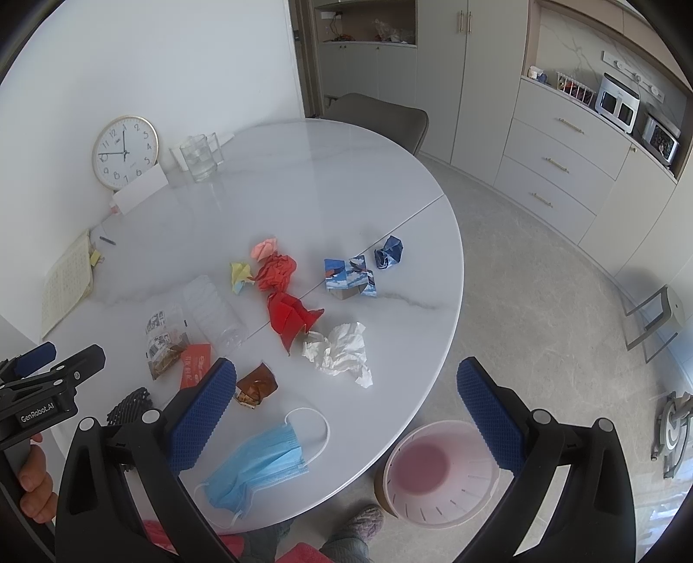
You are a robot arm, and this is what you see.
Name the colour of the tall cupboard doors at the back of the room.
White
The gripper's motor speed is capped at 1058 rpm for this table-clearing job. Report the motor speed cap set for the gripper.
The gripper's motor speed is capped at 1058 rpm.
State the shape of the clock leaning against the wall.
Round
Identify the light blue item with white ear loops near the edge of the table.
It is a disposable face mask.
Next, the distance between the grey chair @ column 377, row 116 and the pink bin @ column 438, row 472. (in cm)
Roughly 106.2 centimetres
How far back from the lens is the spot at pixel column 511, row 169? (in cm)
Roughly 147.0 centimetres
